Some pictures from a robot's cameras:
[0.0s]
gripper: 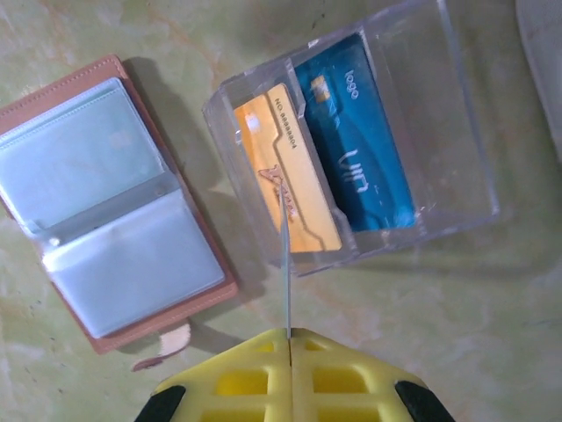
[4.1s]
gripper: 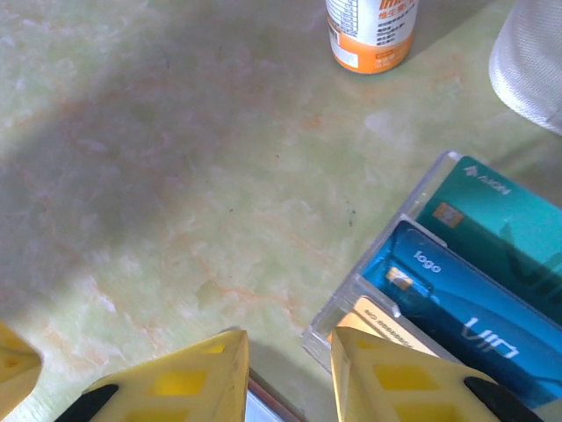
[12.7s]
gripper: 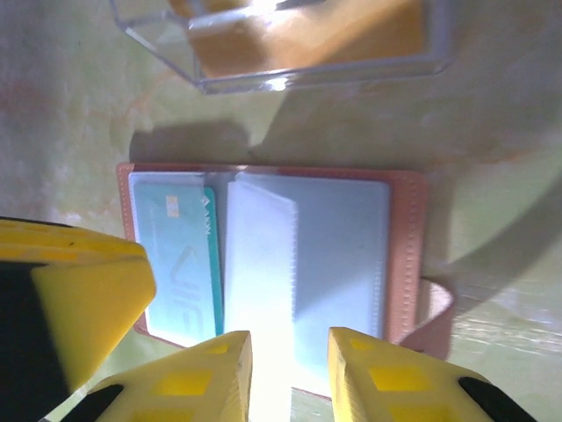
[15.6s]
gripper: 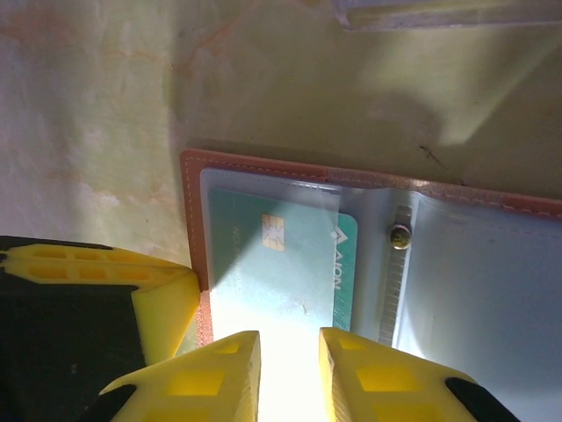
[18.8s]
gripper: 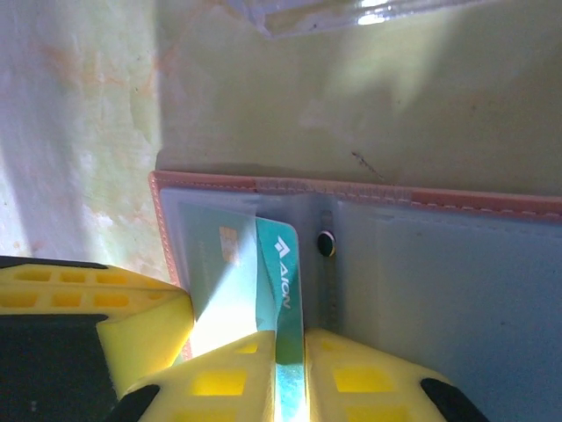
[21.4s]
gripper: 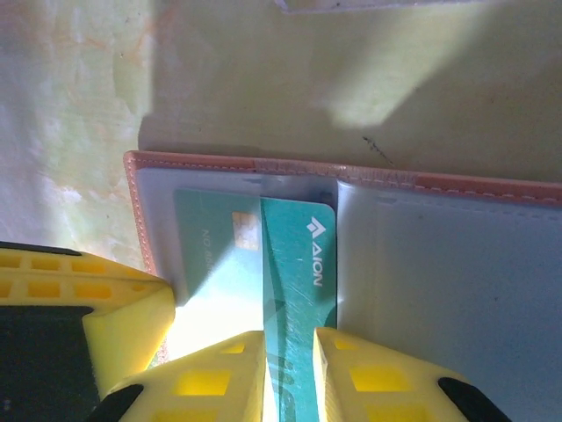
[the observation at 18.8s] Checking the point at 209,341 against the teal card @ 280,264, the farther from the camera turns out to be the point at 209,341.
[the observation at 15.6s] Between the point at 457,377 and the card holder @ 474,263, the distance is 0.03 metres.
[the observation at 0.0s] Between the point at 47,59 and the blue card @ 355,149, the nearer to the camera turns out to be the blue card @ 355,149.
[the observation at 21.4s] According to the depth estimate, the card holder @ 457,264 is 0.07 metres from the camera.
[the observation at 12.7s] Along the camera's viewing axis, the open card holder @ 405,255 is 0.13 metres out.
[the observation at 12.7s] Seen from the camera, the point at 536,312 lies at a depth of 0.12 metres.
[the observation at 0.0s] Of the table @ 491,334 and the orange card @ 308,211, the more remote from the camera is the table.
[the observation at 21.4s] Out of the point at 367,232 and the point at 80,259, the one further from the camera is the point at 80,259.
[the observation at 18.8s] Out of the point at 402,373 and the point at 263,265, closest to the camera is the point at 402,373.
